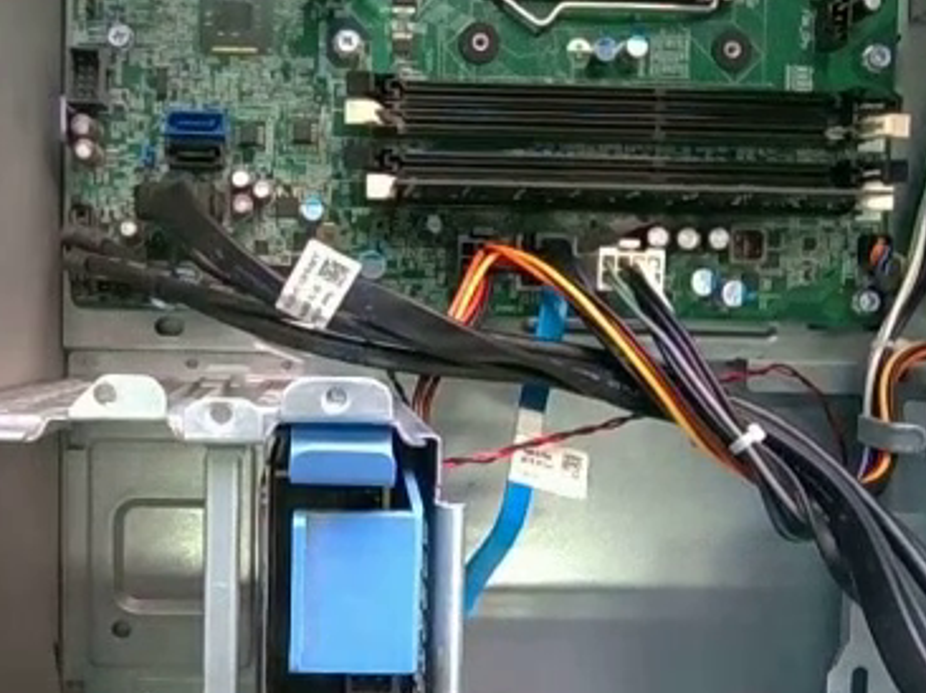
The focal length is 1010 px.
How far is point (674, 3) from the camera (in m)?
0.291
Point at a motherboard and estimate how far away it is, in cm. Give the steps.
Pixel: (428, 11)
Edges: (67, 37), (897, 44)
Span in pixels = √((897 − 67)² + (44 − 37)²) = 830 px
Actual span ≈ 24.4 cm
Distance from the camera = focal length × actual span / span in pixels = 1010 × 24.4 / 830 = 29.7 cm
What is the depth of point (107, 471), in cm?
31.3
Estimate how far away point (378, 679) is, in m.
0.164
